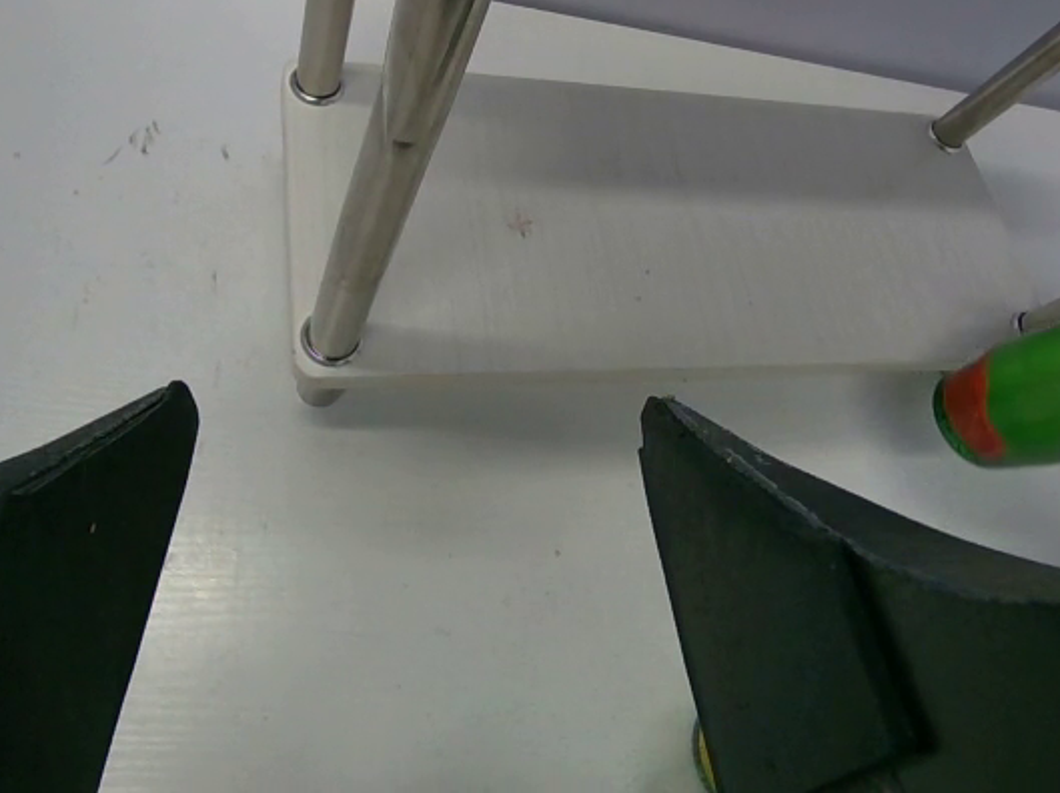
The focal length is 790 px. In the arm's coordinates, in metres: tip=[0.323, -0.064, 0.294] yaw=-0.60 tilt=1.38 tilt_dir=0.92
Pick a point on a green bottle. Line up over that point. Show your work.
Green bottle: pixel (1016, 407)
Spot straight below the gripper: (288, 606)
Error right in the picture ~ 0.356 m
Error up in the picture ~ 0.101 m
Picture right, in the arm's axes = (cos(yaw), sin(yaw)) = (cos(-0.60), sin(-0.60)) = (0.825, -0.565)
Picture up, in the arm's axes = (-sin(yaw), cos(yaw)) = (0.565, 0.825)
Move = error right * picture right + error up * picture up = 0.356 * (0.825, -0.565) + 0.101 * (0.565, 0.825) = (0.351, -0.118) m
Goal = tip + move = (0.323, -0.064) + (0.351, -0.118) = (0.674, -0.182) m
Distance to move = sqrt(0.351**2 + (-0.118)**2) = 0.370 m
Lined up to begin with (within 0.02 m)? 0.370 >= 0.02, so no
